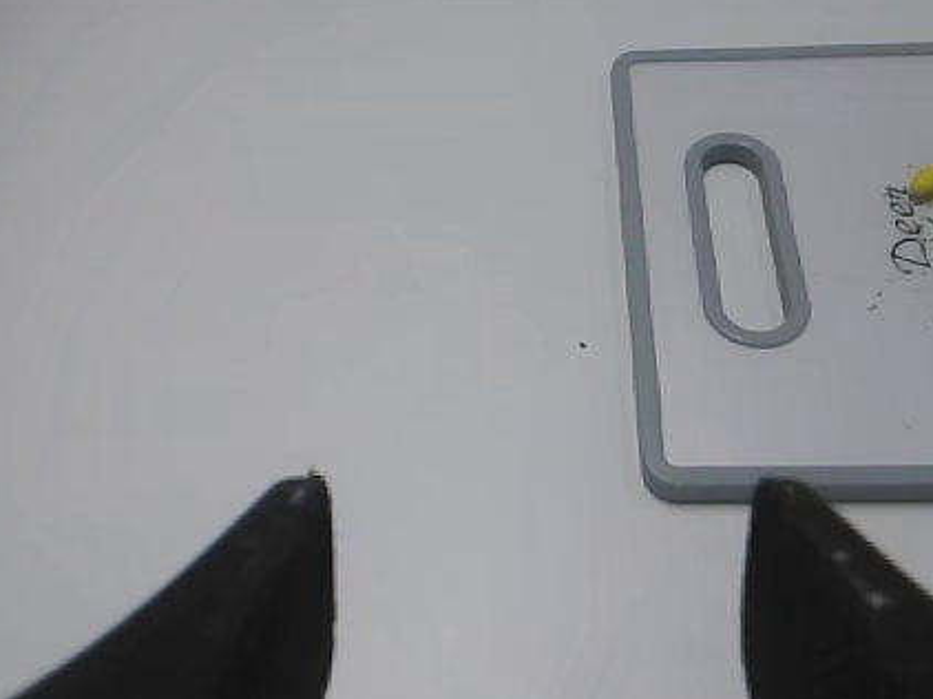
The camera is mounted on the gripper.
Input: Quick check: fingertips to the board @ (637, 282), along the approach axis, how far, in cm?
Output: Approximately 29.7cm
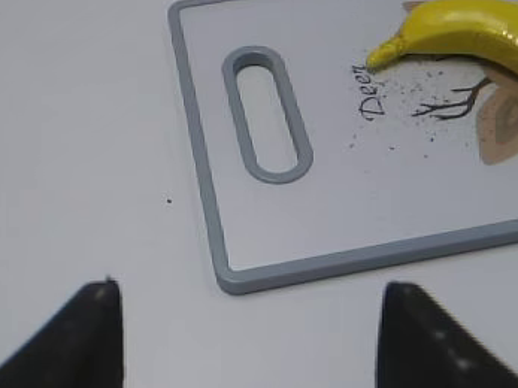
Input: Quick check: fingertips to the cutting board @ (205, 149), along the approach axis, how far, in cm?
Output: Approximately 30.1cm
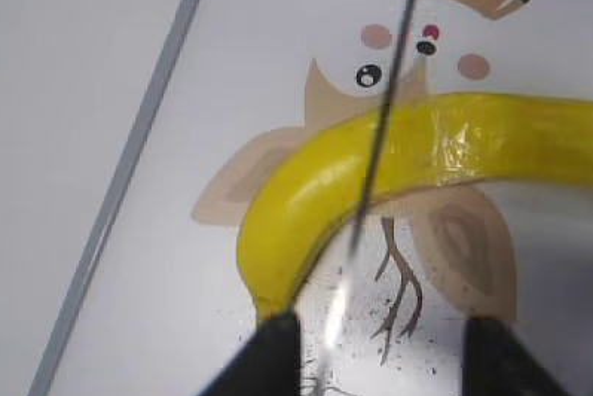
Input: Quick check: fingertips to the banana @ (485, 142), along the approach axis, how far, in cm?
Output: Approximately 15.4cm
